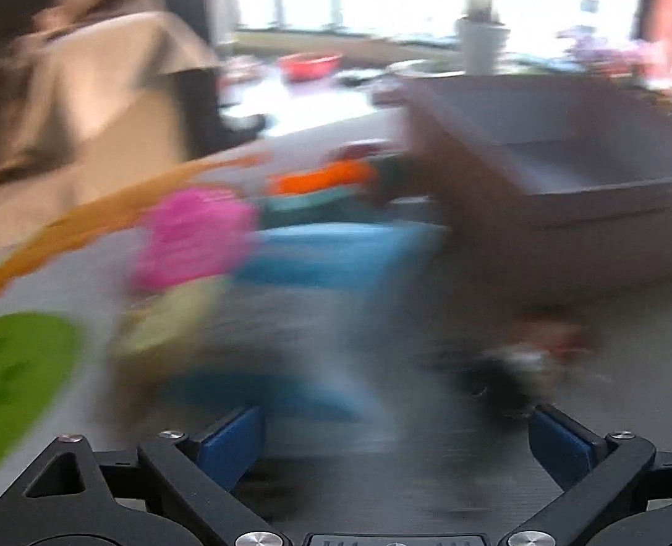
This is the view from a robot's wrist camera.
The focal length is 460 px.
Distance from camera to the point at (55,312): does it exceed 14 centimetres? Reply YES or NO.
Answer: YES
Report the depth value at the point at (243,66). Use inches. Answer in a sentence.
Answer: From the viewpoint of this photo, the point at (243,66) is 118.1 inches away.
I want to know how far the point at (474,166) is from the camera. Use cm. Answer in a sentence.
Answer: Measured from the camera, the point at (474,166) is 21.3 centimetres away.
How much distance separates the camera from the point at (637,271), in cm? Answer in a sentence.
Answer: Relative to the camera, the point at (637,271) sits at a depth of 20.0 centimetres.
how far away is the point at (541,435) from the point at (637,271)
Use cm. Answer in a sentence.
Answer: Taking depth into account, the point at (637,271) and the point at (541,435) are 13.8 centimetres apart.
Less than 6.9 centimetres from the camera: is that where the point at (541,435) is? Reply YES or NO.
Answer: NO
